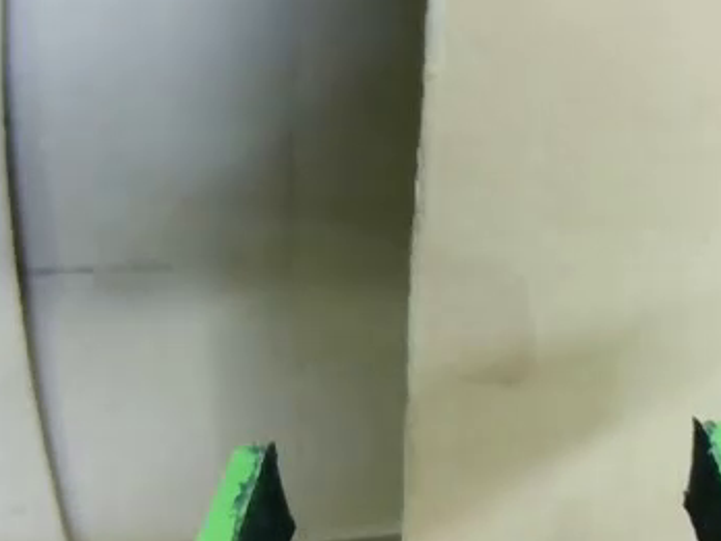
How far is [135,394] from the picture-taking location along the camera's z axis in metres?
0.271

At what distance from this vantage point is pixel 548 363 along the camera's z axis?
14.7 centimetres

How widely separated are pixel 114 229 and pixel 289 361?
0.260 feet

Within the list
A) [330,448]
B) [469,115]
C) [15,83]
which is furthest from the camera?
[330,448]

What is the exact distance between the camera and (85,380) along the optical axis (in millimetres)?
266

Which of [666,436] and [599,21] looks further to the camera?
[666,436]

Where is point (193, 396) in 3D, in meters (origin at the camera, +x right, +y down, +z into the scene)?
(-0.063, 0.046, 0.274)

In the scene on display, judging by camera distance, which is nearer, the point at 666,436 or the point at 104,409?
the point at 666,436

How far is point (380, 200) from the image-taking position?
0.266m

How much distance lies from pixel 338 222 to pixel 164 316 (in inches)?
2.77

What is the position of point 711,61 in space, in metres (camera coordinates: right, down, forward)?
(0.073, -0.045, 0.143)

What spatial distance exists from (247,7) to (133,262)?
9.5 cm

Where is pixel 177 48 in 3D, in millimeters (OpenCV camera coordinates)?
(-62, -73, 240)

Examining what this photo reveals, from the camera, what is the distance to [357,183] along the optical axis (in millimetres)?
263

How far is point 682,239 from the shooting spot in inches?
6.02

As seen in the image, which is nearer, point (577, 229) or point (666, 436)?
point (577, 229)

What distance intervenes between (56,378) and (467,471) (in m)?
0.178

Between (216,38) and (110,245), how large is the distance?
0.079 m

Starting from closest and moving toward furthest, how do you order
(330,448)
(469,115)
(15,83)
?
(469,115)
(15,83)
(330,448)

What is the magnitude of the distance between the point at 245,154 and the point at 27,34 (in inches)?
3.42

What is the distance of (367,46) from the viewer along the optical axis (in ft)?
0.818

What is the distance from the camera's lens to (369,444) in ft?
0.955

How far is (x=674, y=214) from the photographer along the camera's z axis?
150mm
